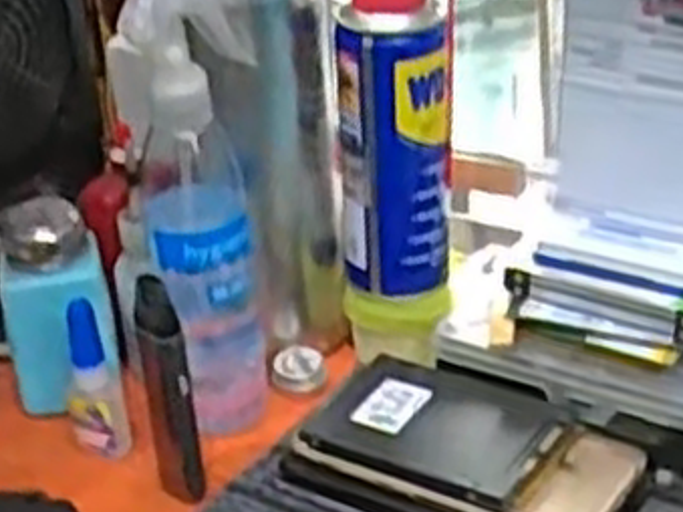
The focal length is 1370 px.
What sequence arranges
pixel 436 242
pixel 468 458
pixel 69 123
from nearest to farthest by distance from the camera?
1. pixel 468 458
2. pixel 436 242
3. pixel 69 123

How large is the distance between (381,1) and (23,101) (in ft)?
0.67

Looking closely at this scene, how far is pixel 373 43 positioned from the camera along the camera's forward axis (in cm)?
60.6

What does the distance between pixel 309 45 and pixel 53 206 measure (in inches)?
5.60

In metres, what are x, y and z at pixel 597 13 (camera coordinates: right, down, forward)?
(0.104, -0.099, 0.575)

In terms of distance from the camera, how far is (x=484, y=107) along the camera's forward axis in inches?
35.25

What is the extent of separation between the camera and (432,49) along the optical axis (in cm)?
61.7

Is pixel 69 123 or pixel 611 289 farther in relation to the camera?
pixel 69 123

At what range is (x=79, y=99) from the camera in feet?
2.43

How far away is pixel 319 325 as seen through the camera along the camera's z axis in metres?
0.71

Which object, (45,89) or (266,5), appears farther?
(45,89)

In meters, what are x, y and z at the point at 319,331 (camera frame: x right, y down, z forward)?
(-0.012, 0.039, 0.710)

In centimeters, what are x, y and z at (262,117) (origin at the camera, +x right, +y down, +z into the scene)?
(-3.8, -6.6, 65.8)

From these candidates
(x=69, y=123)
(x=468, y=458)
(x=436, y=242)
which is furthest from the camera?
(x=69, y=123)

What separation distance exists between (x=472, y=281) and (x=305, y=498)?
0.453 ft

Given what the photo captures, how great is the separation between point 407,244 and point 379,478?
12.9 cm

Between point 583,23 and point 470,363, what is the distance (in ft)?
0.51

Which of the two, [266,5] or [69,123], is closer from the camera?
[266,5]

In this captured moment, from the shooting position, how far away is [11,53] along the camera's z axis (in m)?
0.69

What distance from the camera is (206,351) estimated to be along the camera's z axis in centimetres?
63.6

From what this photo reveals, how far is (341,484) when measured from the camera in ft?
1.91

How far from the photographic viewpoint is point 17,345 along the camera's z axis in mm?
667

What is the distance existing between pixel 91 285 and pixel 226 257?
8.1 cm
